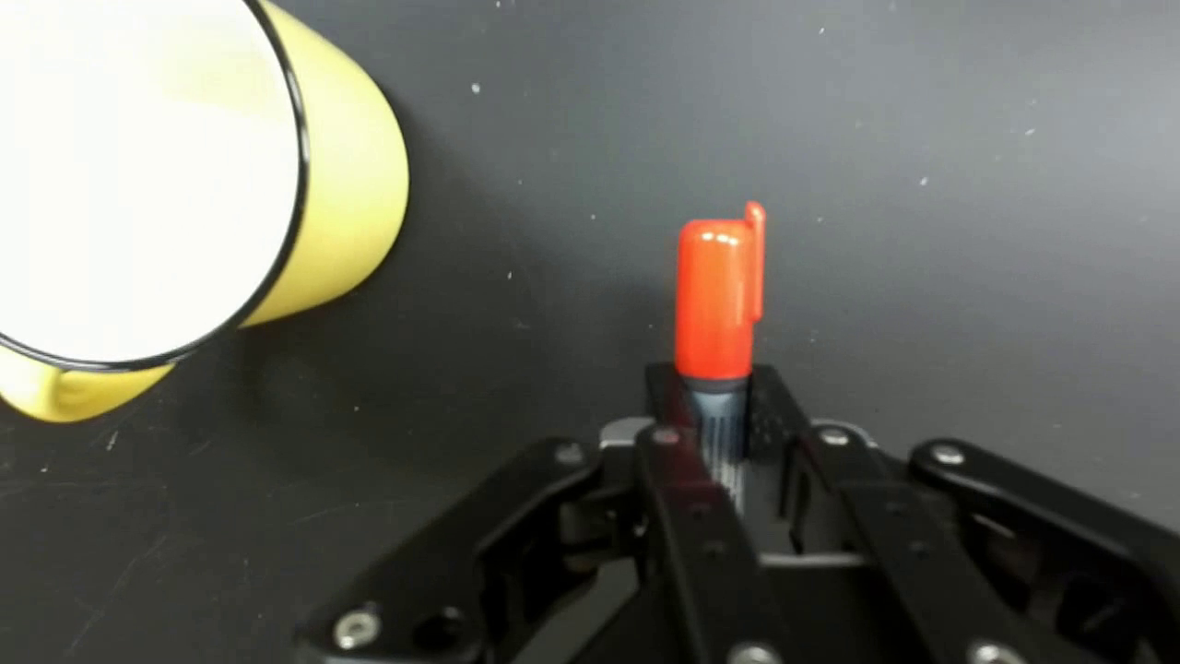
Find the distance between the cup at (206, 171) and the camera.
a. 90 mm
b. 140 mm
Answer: b
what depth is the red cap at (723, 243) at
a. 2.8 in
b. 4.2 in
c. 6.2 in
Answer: c
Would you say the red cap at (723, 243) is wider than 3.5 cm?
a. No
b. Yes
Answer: a
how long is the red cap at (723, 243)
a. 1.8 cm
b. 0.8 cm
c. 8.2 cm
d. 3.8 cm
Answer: d
